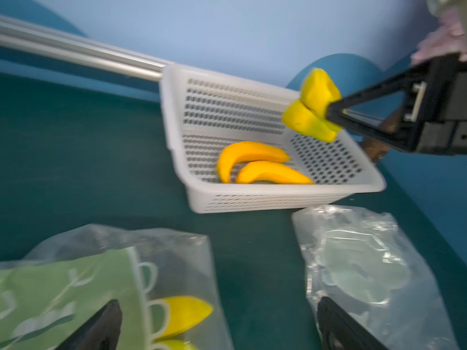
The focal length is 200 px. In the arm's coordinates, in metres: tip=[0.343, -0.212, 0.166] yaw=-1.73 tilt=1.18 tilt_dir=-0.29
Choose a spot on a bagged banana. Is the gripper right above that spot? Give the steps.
Bagged banana: pixel (185, 315)
Where the gripper would land: (182, 324)
Offset right in the image ≈ 0.002 m
Offset up in the image ≈ 0.007 m
Image right, in the arm's axes = (cos(yaw), sin(yaw)) = (cos(-1.73), sin(-1.73)) = (-0.159, -0.987)
Image up, in the arm's axes = (-sin(yaw), cos(yaw)) = (0.987, -0.159)
Move = offset right · image right + offset up · image up = 0.002 · (-0.159, -0.987) + 0.007 · (0.987, -0.159) = (0.007, -0.003) m
New position = tip + move = (0.343, -0.212) + (0.007, -0.003) = (0.350, -0.215) m
Distance to move = √(0.007² + (-0.003)²) = 0.008 m
Lined up (within 0.02 m)? 0.008 < 0.02, so yes
